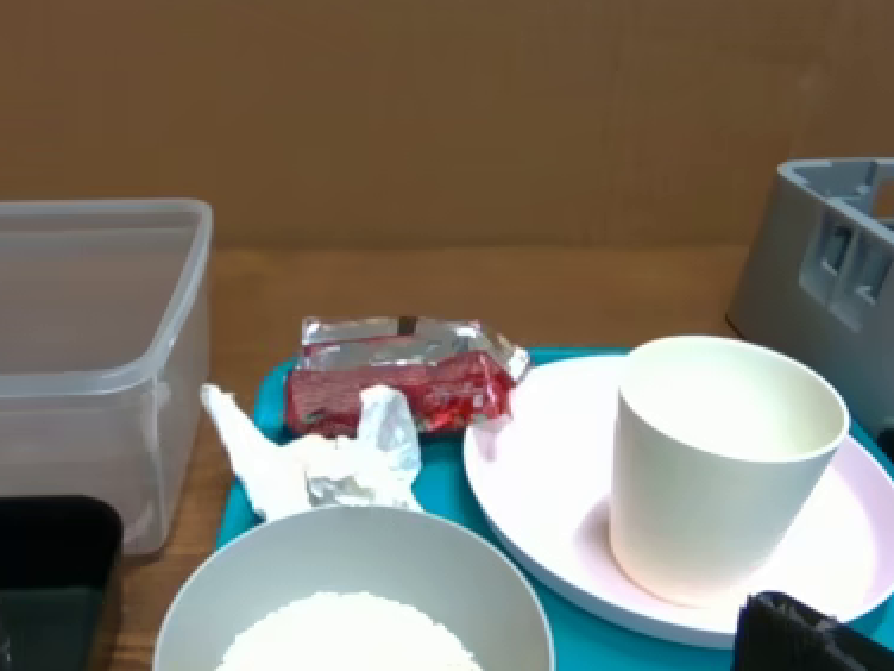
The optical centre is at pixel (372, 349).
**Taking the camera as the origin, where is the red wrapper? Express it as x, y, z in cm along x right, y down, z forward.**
(3.6, 0.5, 36.9)

